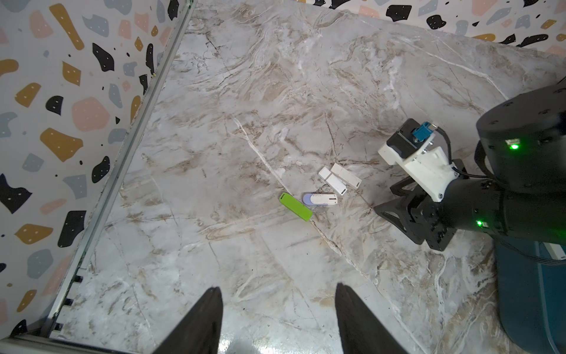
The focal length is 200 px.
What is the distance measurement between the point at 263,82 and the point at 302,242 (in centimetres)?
29.8

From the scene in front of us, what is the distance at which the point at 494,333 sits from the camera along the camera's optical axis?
0.30m

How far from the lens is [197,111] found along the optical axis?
37.0 cm

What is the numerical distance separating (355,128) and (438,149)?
168 mm

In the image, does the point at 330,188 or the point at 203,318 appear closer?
the point at 203,318

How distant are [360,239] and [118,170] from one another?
43.2 centimetres

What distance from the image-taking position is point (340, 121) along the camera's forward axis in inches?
15.20

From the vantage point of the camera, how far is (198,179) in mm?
333

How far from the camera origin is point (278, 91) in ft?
1.30

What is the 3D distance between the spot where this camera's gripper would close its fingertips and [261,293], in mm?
221

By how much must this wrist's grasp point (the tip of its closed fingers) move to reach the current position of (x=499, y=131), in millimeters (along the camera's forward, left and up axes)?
(58, -169, 89)

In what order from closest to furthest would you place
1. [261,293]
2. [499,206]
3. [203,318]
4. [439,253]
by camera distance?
[203,318], [499,206], [261,293], [439,253]

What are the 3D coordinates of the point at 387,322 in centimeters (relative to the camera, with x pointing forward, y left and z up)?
(29.2, -15.8, -19.1)

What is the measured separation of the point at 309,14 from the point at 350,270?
521mm

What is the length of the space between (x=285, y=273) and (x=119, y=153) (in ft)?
1.24

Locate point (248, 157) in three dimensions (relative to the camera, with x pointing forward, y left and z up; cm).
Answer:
(35.0, 5.6, 4.3)

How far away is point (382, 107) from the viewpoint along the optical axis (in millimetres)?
403

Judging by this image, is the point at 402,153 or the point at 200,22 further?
the point at 200,22

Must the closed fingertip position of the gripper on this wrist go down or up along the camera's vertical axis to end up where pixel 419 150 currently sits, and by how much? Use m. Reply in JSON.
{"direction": "up", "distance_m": 0.086}

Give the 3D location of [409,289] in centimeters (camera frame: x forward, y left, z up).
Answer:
(30.7, -20.1, -15.4)

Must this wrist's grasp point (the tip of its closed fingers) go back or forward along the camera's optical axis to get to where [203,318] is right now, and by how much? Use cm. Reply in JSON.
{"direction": "back", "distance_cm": 2.1}

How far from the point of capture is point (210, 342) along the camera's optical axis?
0.08 metres

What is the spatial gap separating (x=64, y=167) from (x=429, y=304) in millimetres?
587

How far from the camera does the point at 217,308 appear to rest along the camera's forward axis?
0.09 meters

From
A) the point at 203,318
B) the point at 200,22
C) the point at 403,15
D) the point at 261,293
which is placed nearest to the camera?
the point at 203,318

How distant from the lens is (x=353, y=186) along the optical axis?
1.144ft
